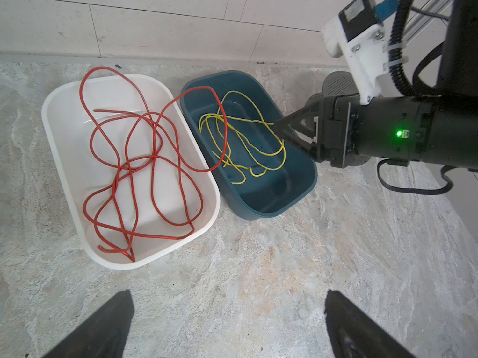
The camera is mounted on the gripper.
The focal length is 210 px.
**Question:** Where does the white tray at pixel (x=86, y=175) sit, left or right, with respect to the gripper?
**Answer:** In this image, the white tray at pixel (x=86, y=175) sits on the gripper's left.

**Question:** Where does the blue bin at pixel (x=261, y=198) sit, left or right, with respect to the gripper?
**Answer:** In this image, the blue bin at pixel (x=261, y=198) sits on the gripper's right.

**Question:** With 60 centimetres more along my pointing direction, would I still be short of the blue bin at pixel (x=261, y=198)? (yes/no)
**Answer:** no

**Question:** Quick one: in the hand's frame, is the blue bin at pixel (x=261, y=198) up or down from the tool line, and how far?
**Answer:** In the end effector's frame, the vertical correction needed to align with the blue bin at pixel (x=261, y=198) is 4.3 inches down.

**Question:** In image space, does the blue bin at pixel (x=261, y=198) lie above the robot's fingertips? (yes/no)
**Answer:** Yes.

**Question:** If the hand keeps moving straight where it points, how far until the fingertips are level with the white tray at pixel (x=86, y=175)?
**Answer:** Along the gripper's pointing direction, the white tray at pixel (x=86, y=175) lies ahead of the fingertips by 8.2 inches.

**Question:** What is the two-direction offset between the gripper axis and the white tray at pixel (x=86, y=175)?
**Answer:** The sideways and vertical offset from the gripper's axis to the white tray at pixel (x=86, y=175) is 7.6 inches to the left and 1.6 inches down.

